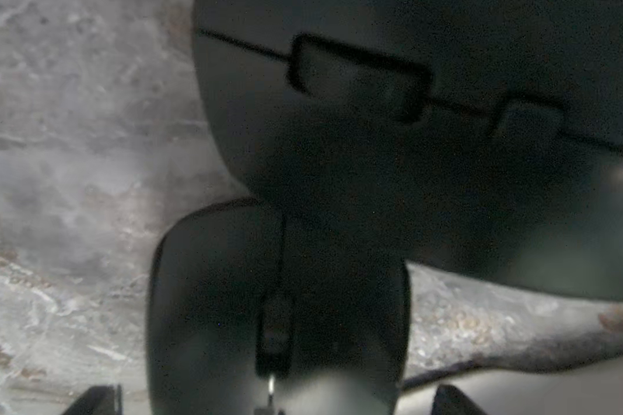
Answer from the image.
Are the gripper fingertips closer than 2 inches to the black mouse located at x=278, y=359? yep
